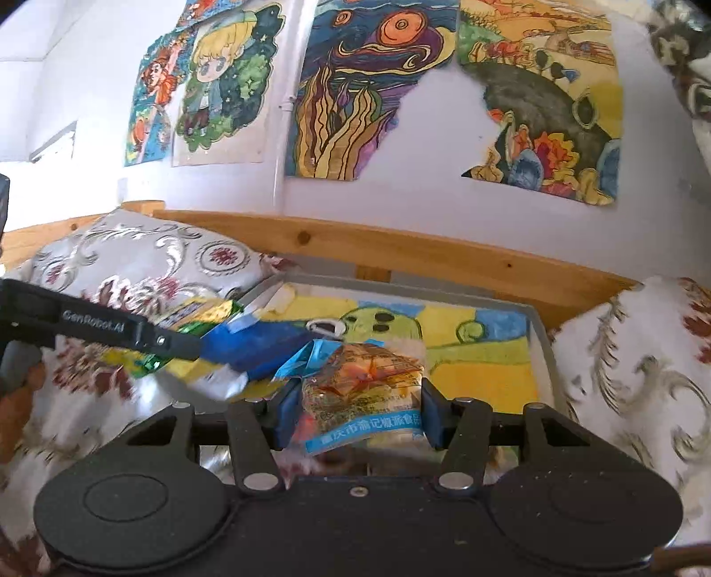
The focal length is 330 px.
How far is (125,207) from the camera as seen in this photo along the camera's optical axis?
1.848ft

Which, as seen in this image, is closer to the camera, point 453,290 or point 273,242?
point 453,290

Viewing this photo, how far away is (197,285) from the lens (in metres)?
0.379

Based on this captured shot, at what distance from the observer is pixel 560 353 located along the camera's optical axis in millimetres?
294

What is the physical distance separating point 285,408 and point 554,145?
485mm

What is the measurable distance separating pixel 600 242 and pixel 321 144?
45.9 cm

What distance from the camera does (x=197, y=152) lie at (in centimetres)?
58.2

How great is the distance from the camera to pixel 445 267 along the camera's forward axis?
41.6cm

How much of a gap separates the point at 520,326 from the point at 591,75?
1.328 feet

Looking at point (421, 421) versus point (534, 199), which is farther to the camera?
point (534, 199)

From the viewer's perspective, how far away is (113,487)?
4.3 cm

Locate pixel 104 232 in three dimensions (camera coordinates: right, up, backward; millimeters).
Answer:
(-385, 109, -384)

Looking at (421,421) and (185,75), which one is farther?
(185,75)

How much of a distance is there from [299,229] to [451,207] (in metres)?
0.225

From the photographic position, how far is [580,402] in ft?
0.751

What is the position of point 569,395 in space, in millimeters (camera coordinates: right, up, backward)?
(183, -79, -241)

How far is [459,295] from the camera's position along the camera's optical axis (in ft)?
1.341

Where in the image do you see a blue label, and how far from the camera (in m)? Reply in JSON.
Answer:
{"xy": [364, 427], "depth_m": 0.113}
